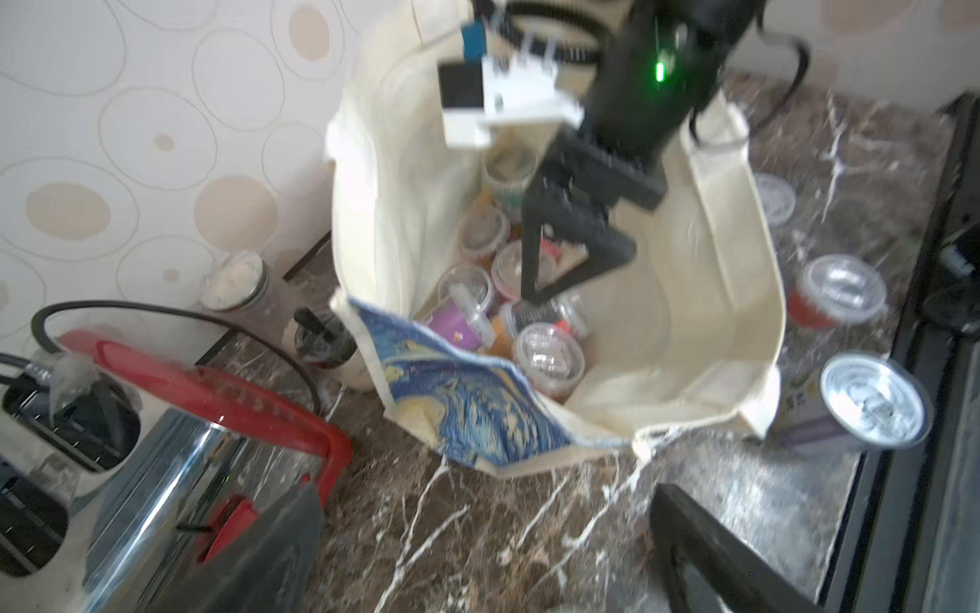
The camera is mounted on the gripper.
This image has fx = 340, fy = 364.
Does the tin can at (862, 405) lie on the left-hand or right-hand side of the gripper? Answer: right
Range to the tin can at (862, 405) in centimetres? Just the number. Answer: 28.7
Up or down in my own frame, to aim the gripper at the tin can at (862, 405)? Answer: down
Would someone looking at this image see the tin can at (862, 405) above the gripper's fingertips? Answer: yes
